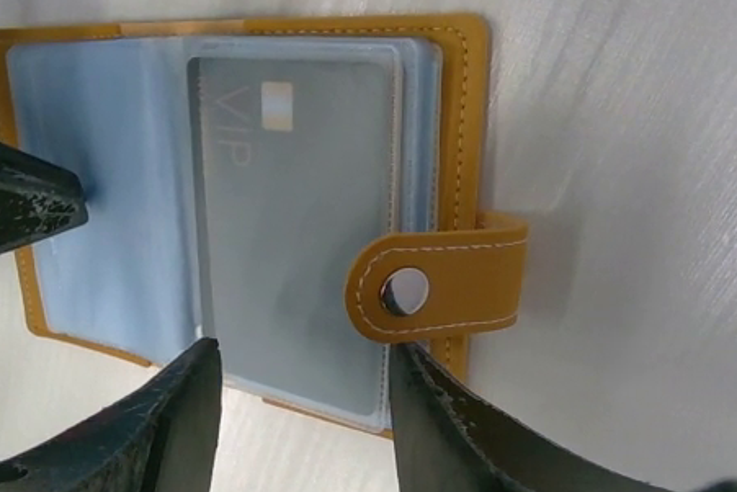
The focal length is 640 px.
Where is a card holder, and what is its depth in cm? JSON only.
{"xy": [437, 237], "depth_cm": 11.7}
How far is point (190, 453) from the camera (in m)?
0.107
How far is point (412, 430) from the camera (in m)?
0.109
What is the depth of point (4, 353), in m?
0.258
